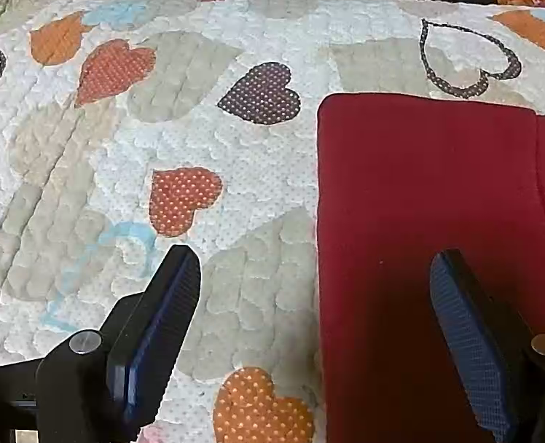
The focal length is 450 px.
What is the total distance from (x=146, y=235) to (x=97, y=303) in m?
0.06

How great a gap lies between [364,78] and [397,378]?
10.92 inches

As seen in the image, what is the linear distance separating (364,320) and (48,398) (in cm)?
14.9

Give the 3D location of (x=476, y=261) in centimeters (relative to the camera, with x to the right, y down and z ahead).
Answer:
(9.5, 2.1, 19.5)

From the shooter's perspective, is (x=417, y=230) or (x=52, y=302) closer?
(x=417, y=230)

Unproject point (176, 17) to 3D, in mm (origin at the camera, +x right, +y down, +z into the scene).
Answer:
(-112, -225, 462)

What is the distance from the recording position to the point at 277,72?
0.39m

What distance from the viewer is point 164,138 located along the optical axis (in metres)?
0.36

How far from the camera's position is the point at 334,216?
231 millimetres

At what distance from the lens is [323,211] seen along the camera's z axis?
0.772 feet

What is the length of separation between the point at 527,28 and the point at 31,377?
52.0 cm

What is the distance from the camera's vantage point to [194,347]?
0.26m

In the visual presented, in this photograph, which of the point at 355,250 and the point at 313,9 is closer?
the point at 355,250

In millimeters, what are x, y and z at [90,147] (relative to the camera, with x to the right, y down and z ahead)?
(-156, -58, 359)

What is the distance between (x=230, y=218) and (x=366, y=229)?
0.12m

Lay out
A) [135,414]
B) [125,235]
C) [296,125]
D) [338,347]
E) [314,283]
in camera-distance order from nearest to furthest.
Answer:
[135,414], [338,347], [314,283], [125,235], [296,125]

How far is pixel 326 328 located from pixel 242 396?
7.0cm

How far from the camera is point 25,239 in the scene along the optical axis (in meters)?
0.31

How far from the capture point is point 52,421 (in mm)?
64

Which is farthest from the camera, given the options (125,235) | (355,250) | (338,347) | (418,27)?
(418,27)

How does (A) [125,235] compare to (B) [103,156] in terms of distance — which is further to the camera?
(B) [103,156]

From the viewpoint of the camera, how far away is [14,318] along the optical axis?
0.27m

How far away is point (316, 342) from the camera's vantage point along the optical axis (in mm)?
247
